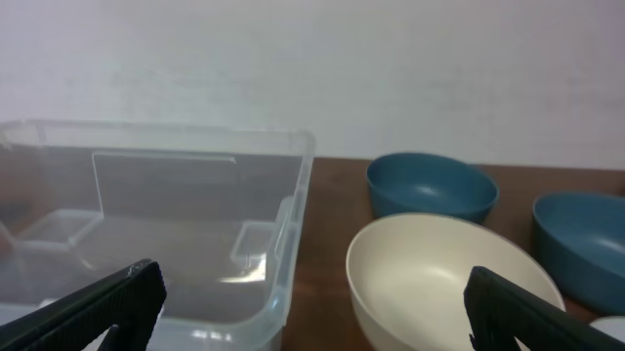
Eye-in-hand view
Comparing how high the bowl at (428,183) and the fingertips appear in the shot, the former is higher.
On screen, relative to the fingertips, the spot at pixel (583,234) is higher.
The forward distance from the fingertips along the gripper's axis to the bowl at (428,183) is 370 millimetres.
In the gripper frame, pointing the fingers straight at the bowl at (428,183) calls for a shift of 181 millimetres right and 146 millimetres down.
